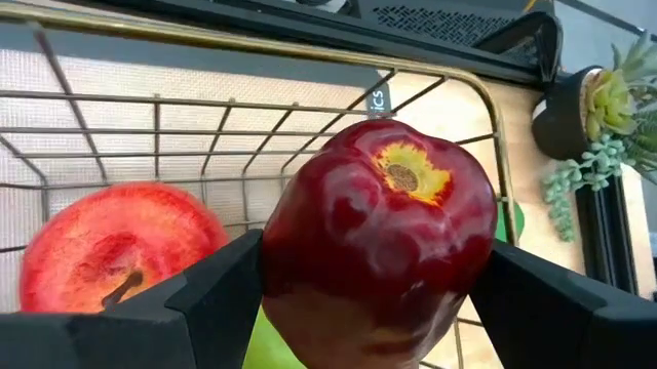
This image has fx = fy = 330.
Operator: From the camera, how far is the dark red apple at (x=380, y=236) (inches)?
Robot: 3 in.
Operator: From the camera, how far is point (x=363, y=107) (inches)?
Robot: 10 in.
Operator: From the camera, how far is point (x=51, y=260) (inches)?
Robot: 4 in.
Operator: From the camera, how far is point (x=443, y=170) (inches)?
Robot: 3 in.
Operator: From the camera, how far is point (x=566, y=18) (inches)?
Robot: 81 in.
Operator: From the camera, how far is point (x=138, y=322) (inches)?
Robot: 2 in.
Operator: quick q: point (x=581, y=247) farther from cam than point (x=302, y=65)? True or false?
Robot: True.
